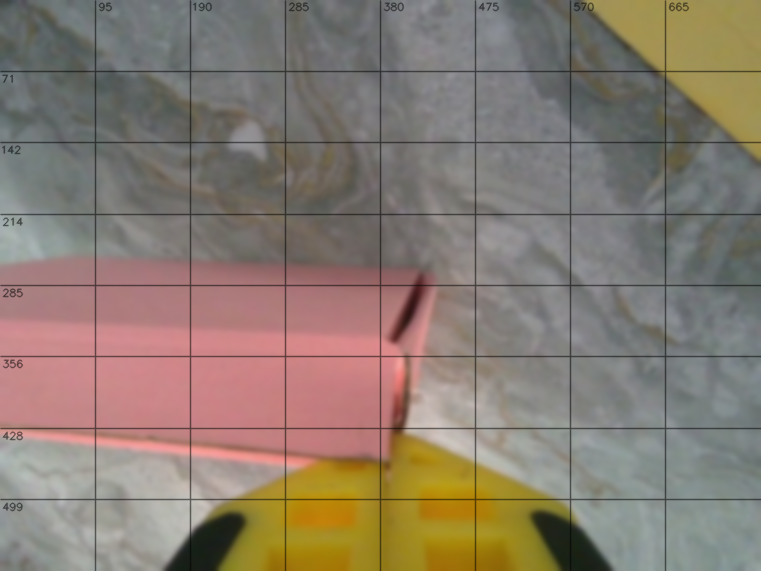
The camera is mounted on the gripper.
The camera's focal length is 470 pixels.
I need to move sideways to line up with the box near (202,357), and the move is 4.0cm to the left.
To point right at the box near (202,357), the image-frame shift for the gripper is up.
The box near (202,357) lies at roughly 10.1cm from the camera.
